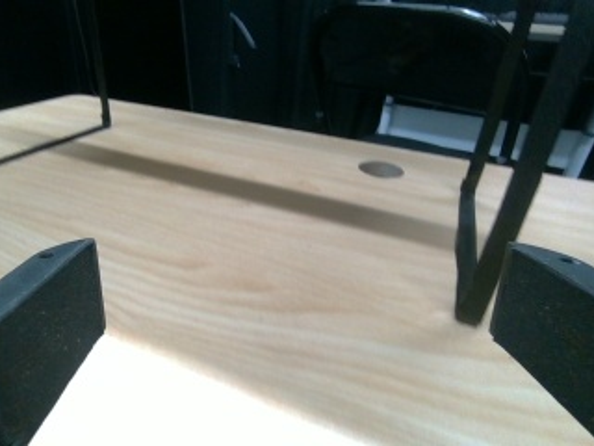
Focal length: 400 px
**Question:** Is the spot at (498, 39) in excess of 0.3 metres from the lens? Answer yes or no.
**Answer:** yes

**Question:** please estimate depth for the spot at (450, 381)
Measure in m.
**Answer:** 0.186 metres

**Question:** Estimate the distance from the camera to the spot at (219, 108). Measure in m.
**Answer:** 1.676 metres

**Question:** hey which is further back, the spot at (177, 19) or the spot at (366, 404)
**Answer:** the spot at (177, 19)

